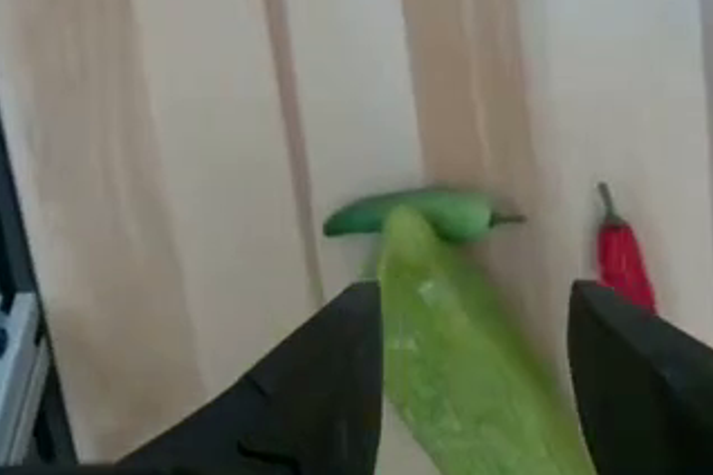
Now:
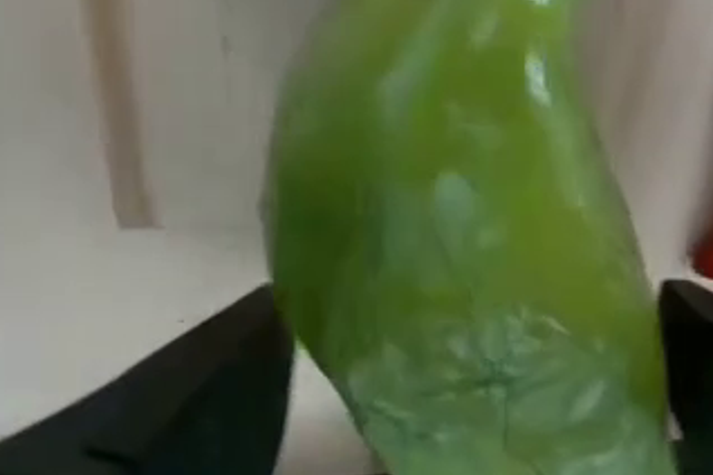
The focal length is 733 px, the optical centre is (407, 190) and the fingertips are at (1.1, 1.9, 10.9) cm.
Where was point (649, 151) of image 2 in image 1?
[562, 310]
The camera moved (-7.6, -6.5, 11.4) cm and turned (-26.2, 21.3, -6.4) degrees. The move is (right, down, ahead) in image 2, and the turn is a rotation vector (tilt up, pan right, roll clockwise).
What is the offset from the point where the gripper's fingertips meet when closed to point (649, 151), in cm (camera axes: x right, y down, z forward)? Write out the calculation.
Same point in image 1: (562, 310)
Lens distortion: small
Without the rotation = (562, 310) rotated by (26.2, -21.3, 6.4) degrees = (287, -35)
Parallax in x = 287 - 649 = -362 px
Pixels from centre = 287 - 407 = -120 px
Depth = (focal length * move right - pixels from centre * move ahead) / parallax = (733 * (-7.6) - (-120) * 11.4) / (-362) = (-5570.8 - (-1368)) / (-362) = -4202.8 / (-362) = 11.6 cm
Right of the camera = (x - centre x) * depth / focal length = (649 - 407) * 11.6 / 733 = 3.8 cm
Down from the camera = (y - centre y) * depth / focal length = (151 - 190) * 11.6 / 733 = -0.6 cm
From the fingertips = (right, down, depth) - fingertips = (3.8, -0.6, 11.6) - (1.1, 1.9, 10.9) = (2.7, -2.5, 0.7) cm
Between the fingers? no
